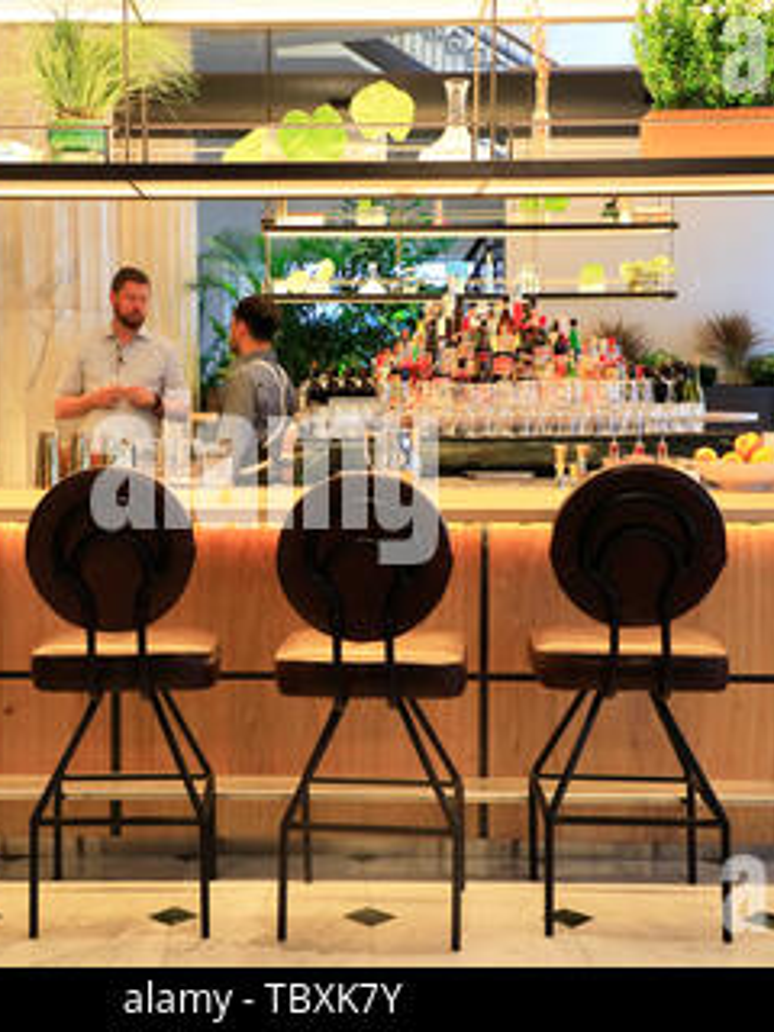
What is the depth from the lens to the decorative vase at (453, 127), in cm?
444.5
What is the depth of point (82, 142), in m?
4.371
